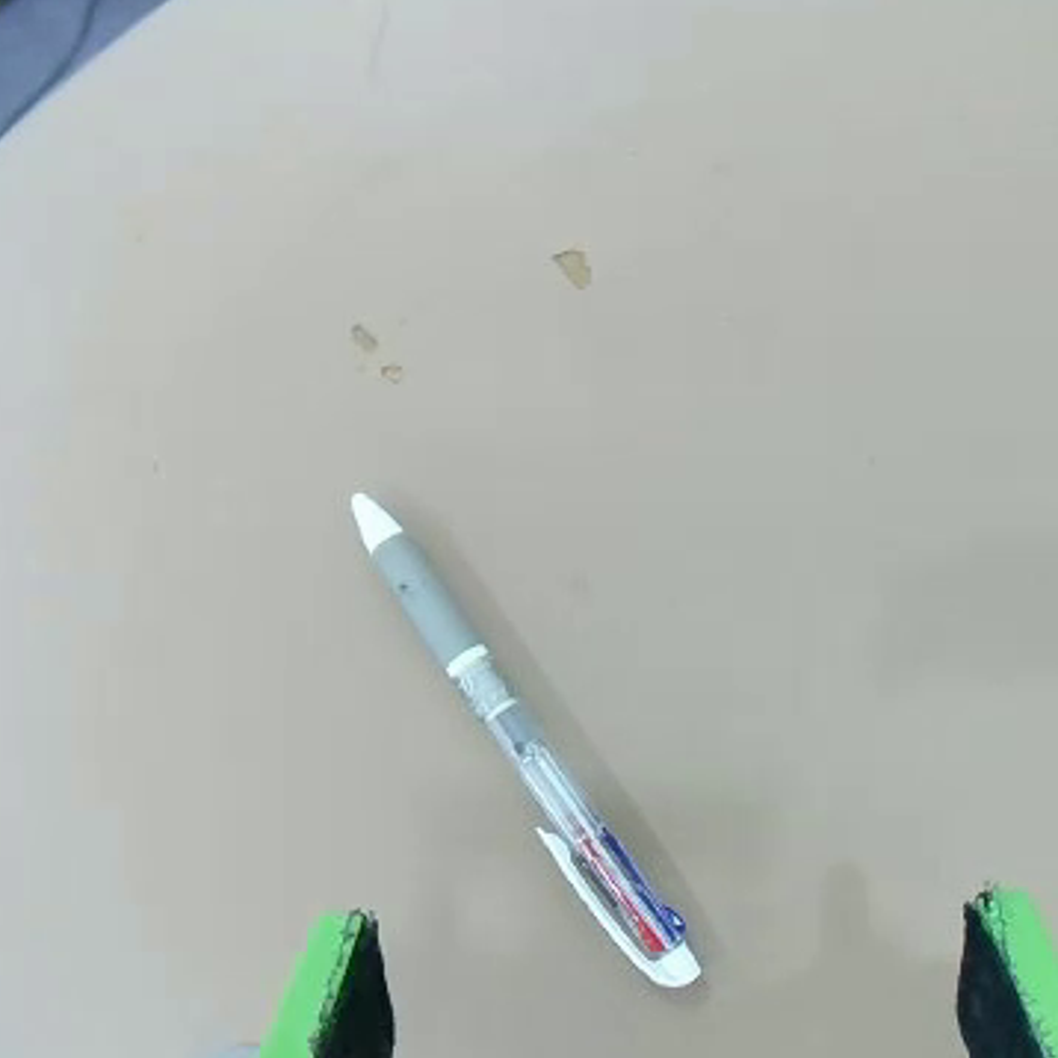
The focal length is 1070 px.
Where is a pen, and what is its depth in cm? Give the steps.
Pixel: (583, 843)
Edge pixels: (355, 517), (684, 983)
Span in pixels = sqrt((684 - 355)^2 + (983 - 517)^2) = 570 px
Actual span ≈ 13.5 cm
Depth = focal length * actual span / span in pixels = 1070 * 13.5 / 570 = 25.3 cm
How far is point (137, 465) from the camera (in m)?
0.274
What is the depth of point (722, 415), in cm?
25.3
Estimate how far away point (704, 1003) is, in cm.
23.9
